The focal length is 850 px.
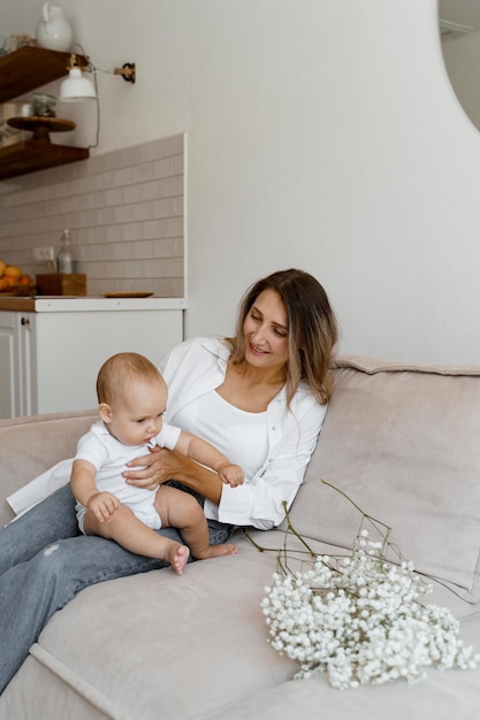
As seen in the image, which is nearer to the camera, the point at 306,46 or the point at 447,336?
the point at 447,336

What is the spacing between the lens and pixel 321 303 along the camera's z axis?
209 cm

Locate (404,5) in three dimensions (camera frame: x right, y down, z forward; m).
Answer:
(0.48, -1.03, 2.46)

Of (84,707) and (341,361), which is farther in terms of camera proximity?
(341,361)

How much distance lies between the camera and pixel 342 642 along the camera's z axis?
128cm

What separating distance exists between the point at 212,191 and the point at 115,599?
2.04m

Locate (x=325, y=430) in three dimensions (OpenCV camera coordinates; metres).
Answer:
(0.21, 0.17, 2.06)

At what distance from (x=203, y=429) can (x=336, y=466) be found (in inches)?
13.6

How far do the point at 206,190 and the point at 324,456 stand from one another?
161cm

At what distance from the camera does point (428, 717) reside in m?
1.18

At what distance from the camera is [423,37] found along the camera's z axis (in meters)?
2.43

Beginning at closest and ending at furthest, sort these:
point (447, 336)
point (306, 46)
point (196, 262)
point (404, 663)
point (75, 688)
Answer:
point (404, 663) → point (75, 688) → point (447, 336) → point (306, 46) → point (196, 262)

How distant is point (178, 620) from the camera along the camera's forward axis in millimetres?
1486

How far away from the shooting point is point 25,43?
162 inches

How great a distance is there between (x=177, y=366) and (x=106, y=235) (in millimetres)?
1888

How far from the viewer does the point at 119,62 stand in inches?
149

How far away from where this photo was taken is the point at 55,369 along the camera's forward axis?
126 inches

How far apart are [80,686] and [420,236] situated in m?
1.59

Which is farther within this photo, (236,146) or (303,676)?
(236,146)

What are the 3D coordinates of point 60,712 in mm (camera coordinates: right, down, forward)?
(-307, 603, 1446)

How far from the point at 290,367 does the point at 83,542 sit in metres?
0.64

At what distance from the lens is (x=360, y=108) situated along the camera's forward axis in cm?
263

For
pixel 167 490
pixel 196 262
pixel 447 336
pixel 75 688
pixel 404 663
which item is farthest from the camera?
pixel 196 262
